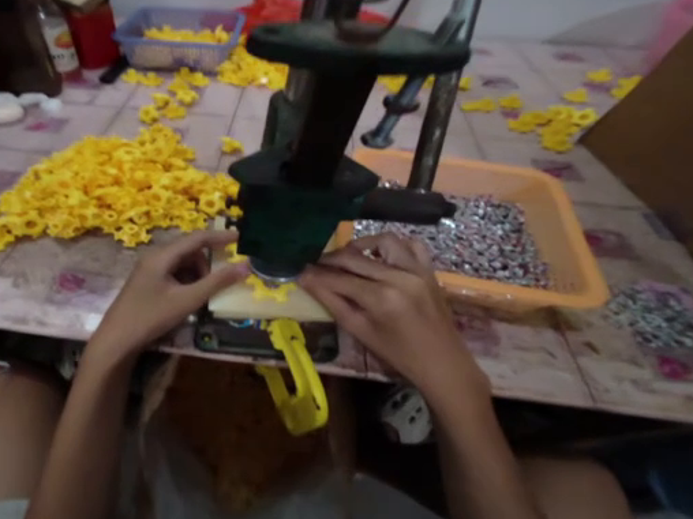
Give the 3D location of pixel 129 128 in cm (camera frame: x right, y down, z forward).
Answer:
(-29.4, -24.1, 51.6)

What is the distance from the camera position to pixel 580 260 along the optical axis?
43.0cm

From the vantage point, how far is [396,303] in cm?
30.2

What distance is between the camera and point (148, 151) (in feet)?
1.424

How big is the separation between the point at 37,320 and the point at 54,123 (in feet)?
1.295

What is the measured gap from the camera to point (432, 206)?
11.26 inches

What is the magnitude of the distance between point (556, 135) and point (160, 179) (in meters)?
0.570

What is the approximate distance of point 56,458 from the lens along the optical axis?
280 millimetres

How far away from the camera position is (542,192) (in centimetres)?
49.2

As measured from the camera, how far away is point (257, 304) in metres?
0.342

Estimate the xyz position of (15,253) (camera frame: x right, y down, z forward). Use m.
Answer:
(-0.318, -0.002, 0.351)

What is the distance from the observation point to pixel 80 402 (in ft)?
0.929

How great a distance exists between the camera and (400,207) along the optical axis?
0.280 meters

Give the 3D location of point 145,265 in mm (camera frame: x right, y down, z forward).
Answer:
(-150, 9, 302)
